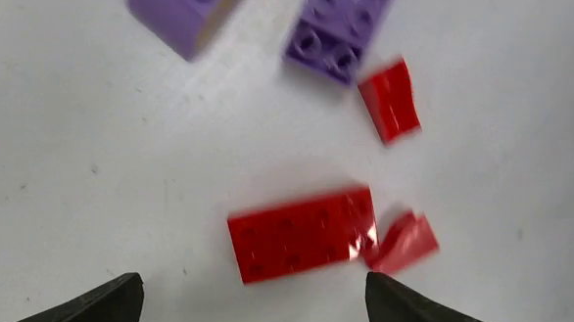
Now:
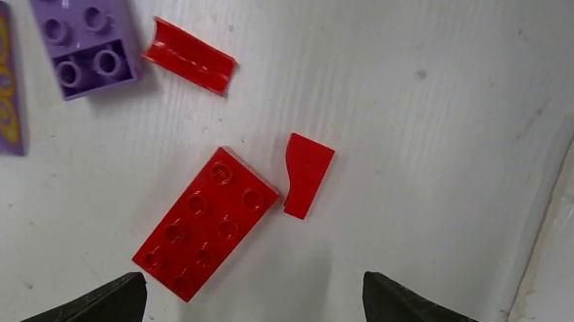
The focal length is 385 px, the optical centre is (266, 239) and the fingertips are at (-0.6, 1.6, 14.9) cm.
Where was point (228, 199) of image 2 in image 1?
[344, 228]
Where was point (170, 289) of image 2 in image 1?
[244, 267]
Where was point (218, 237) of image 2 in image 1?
[317, 253]
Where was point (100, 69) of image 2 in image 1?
[332, 59]
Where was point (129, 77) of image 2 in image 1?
[343, 80]
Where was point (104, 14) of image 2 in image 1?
[369, 24]
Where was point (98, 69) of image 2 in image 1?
[330, 57]
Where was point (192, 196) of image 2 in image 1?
[322, 208]
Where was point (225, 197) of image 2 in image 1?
[344, 226]
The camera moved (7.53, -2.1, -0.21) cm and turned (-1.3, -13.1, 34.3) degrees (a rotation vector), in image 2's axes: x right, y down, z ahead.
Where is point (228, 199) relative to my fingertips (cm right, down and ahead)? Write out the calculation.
In image 1: (344, 228)
Lens distortion: small
Corrected for the turn = (344, 228) rotated by (1.3, 13.1, -34.3) degrees = (412, 147)
Parallax in x = 412 - 228 = 184 px
Pixels from centre = 412 - 266 = 146 px
Depth = (focal length · move right - pixels from centre · move ahead) / parallax = (385 · 7.53 - 146 · (-0.21)) / 184 = (2899.05 - (-30.66)) / 184 = 2929.71 / 184 = 15.9 cm
Right of the camera = (x - centre x) · depth / focal length = (228 - 266) · 15.9 / 385 = -1.6 cm
Down from the camera = (y - centre y) · depth / focal length = (199 - 239) · 15.9 / 385 = -1.7 cm
Offset = (right, down, depth) - fingertips = (-1.6, -1.7, 15.9) - (-0.6, 1.6, 14.9) = (-1.0, -3.3, 1.0) cm
Is that point where the fingertips would close? no
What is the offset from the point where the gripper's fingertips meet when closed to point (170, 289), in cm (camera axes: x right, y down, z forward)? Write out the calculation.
In image 1: (244, 267)
Lens distortion: small
Corrected for the turn = (244, 267) rotated by (1.3, 13.1, -34.3) degrees = (345, 241)
Parallax in x = 345 - 170 = 175 px
Pixels from centre = 345 - 266 = 79 px
Depth = (focal length · move right - pixels from centre · move ahead) / parallax = (385 · 7.53 - 79 · (-0.21)) / 175 = (2899.05 - (-16.59)) / 175 = 2915.64 / 175 = 16.7 cm
Right of the camera = (x - centre x) · depth / focal length = (170 - 266) · 16.7 / 385 = -4.2 cm
Down from the camera = (y - centre y) · depth / focal length = (289 - 239) · 16.7 / 385 = 2.2 cm
Offset = (right, down, depth) - fingertips = (-4.2, 2.2, 16.7) - (-0.6, 1.6, 14.9) = (-3.6, 0.6, 1.8) cm
Is that point where the fingertips would close? maybe
